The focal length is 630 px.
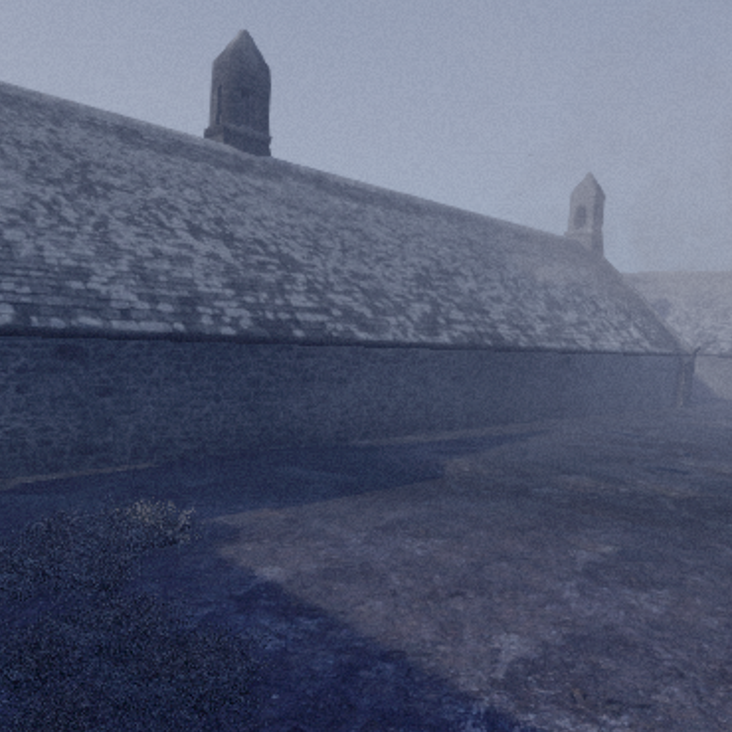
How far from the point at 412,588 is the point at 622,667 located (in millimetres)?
2733

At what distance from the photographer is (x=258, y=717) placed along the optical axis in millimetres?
5369

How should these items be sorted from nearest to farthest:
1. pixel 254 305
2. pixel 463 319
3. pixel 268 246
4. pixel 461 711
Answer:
pixel 461 711 → pixel 254 305 → pixel 268 246 → pixel 463 319

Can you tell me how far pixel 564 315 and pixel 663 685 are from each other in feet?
75.4

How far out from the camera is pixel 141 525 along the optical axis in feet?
30.8

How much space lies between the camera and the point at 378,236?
23626 millimetres

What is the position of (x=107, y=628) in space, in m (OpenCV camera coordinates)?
(-2.42, 2.50, 6.23)

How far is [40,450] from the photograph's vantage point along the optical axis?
1302 cm

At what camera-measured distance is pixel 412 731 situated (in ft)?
17.0

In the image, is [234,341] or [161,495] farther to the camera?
[234,341]

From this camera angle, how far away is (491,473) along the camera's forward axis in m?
14.8

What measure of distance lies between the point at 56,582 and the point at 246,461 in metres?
7.29

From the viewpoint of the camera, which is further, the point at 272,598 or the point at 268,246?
the point at 268,246

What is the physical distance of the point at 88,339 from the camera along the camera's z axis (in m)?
13.5

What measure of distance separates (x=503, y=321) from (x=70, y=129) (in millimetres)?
15137

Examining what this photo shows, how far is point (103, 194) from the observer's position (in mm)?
16685

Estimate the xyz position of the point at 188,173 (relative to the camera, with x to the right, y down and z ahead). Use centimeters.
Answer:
(-528, -584, 1984)

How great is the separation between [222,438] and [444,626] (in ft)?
31.5

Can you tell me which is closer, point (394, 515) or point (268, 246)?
point (394, 515)

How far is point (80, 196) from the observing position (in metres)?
16.1

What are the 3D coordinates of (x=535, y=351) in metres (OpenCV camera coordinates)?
(6.48, -0.55, 23.57)

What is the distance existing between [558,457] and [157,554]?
11.8m

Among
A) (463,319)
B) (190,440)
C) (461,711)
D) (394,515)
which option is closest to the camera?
(461,711)
